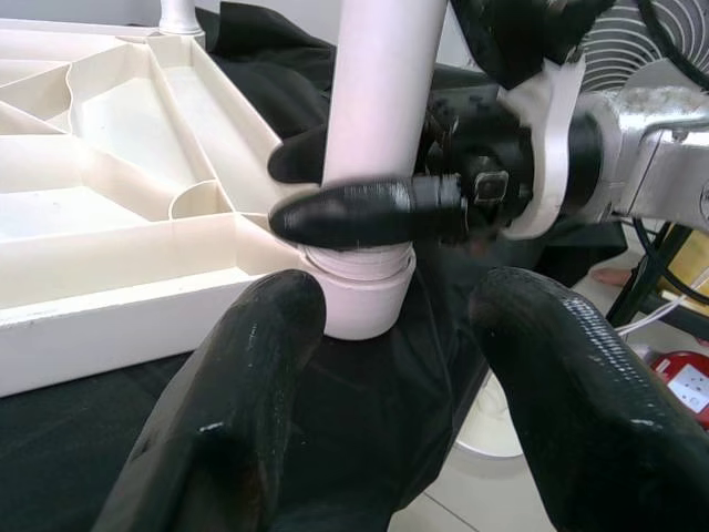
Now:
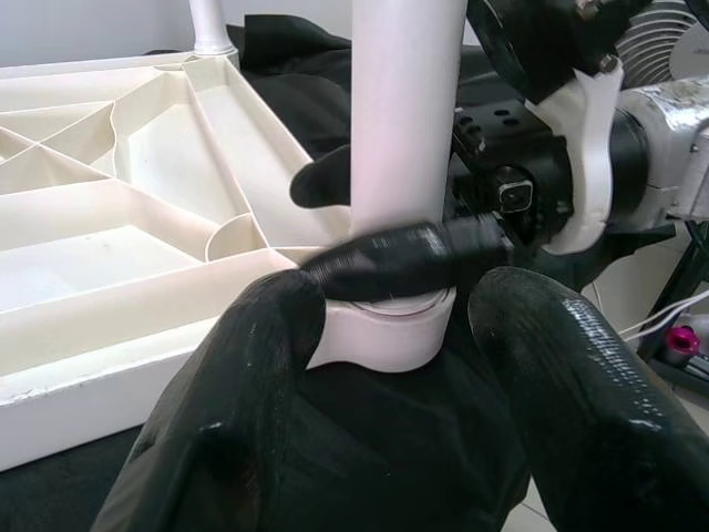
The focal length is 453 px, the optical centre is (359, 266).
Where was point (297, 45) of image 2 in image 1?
[270, 39]
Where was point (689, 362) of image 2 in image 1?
hidden
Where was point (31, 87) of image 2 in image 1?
out of view
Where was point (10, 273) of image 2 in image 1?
out of view
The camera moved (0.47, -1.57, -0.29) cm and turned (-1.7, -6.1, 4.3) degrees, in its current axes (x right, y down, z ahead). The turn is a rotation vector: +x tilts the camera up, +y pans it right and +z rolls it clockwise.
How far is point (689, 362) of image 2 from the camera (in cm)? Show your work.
Match in image 1: hidden, so can't triangulate
Depth ≈ 91.3 cm
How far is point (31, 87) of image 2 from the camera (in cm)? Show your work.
Match in image 1: out of view, so can't triangulate
Depth ≈ 37.4 cm
